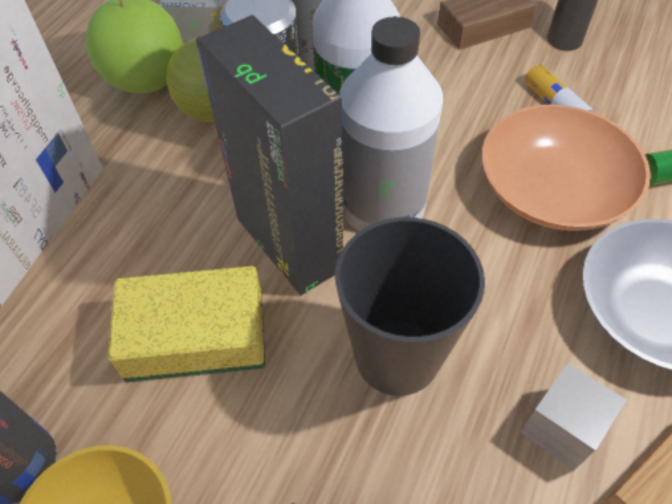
I'm trying to tell which is farther from the camera, the bowl at (565, 167) or the point at (442, 265).
Answer:
The bowl at (565, 167)
Please tell me the depth of the cylinder at (575, 5) as seen from the camera.
Answer:
0.602 m
What is the Euclidean distance between the cylinder at (575, 5) and the bowl at (565, 167)?
Answer:
0.167 m
From the point at (272, 15), how far is the point at (369, 151)?
Answer:
0.118 m
Depth of the point at (369, 151) from the viewer?
Answer:
0.438 m
Report the depth value at the point at (599, 186).
Answer:
0.531 m
I want to know how far the point at (618, 141) is from the point at (599, 186).
Answer:
0.040 m
